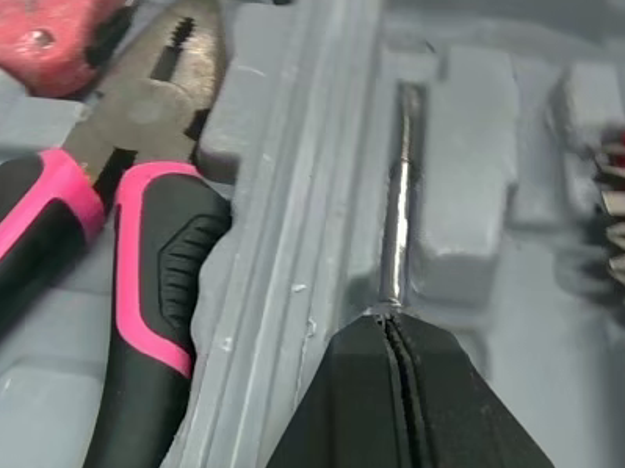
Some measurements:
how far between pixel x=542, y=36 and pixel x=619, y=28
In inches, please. 0.8in
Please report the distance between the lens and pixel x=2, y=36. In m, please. 0.150m
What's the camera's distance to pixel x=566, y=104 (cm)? 13.8cm
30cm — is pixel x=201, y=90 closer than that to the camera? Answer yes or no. Yes
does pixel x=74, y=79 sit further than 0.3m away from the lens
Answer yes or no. No
